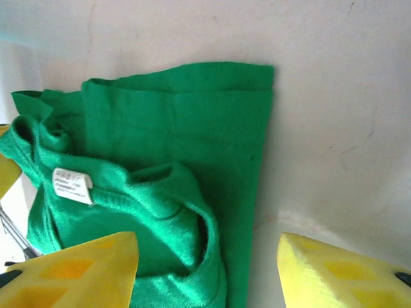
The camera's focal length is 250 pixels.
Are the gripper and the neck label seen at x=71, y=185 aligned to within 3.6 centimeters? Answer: Nope.
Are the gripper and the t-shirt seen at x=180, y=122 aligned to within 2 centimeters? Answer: Nope.
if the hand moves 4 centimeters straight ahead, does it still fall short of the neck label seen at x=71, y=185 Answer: Yep.
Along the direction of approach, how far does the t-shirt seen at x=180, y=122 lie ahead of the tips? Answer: 0.042 meters.
